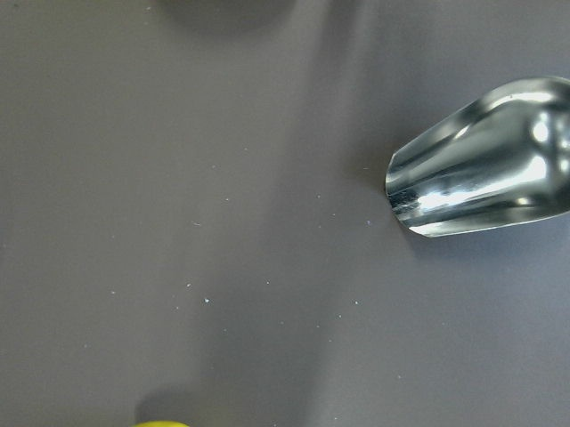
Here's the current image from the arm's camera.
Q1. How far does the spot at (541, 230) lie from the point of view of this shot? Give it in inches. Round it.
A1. Approximately 12 inches

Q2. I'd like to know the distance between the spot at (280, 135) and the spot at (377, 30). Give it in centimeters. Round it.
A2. Approximately 12 centimeters

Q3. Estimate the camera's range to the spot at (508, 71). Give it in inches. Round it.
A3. Approximately 13 inches

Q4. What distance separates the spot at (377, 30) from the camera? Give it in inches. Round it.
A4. Approximately 13 inches

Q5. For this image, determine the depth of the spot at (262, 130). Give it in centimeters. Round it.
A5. Approximately 34 centimeters

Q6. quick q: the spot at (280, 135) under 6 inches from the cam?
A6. No

